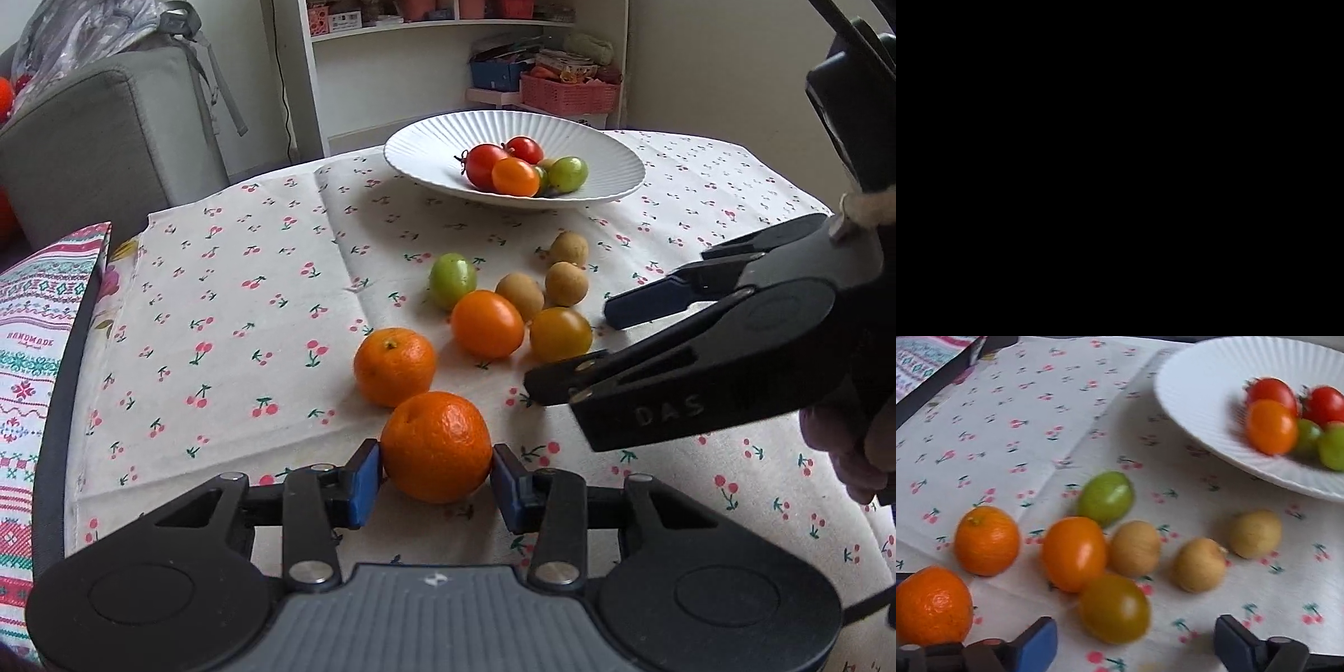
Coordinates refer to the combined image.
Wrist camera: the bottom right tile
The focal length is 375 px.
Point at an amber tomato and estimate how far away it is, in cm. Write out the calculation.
Location: (1115, 607)
Edges: (1077, 609), (1150, 609)
Size in the image = 1150 - 1077 = 73 px
Real size ≈ 3.2 cm
Depth = focal length · real size / size in the image = 375 · 3.2 / 73 = 16.4 cm
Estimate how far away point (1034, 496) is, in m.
0.230
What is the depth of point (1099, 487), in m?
0.197
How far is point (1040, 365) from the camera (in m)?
0.366
